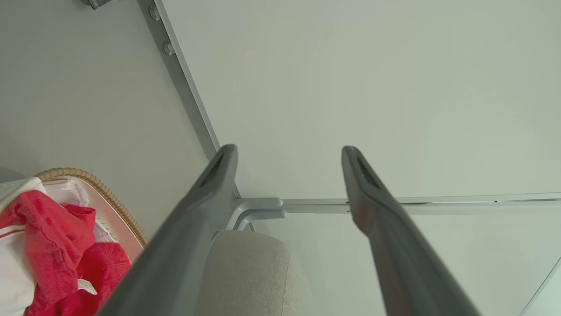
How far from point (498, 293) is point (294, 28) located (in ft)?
4.28

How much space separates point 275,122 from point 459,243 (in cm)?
77.8

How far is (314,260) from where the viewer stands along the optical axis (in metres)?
1.16

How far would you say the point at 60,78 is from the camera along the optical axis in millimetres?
482

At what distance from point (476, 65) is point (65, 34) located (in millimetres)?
886

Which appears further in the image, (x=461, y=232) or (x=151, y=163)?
(x=461, y=232)

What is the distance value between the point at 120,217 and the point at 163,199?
0.974ft

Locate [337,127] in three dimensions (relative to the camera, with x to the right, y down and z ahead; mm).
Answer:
(169, -93, 775)

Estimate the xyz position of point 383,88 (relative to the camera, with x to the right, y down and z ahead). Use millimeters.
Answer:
(269, -182, 676)

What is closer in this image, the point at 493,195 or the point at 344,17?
the point at 344,17

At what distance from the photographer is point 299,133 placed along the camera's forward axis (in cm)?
81.1

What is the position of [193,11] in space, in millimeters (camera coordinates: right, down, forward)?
(-221, -372, 652)

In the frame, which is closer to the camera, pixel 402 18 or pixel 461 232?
pixel 402 18

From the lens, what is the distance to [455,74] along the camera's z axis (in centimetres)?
61.0

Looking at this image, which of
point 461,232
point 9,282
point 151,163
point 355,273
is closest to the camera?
point 9,282

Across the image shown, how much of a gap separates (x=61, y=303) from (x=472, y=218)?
1.06m

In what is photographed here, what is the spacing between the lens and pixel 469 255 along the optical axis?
924mm

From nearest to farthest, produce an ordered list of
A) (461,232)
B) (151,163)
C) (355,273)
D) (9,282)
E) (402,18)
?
(9,282) < (402,18) < (151,163) < (461,232) < (355,273)

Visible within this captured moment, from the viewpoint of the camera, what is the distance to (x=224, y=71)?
0.73 metres

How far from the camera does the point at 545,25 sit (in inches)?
20.07

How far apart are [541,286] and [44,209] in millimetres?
1529

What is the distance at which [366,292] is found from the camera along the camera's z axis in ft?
4.05

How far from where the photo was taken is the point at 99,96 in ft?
1.84
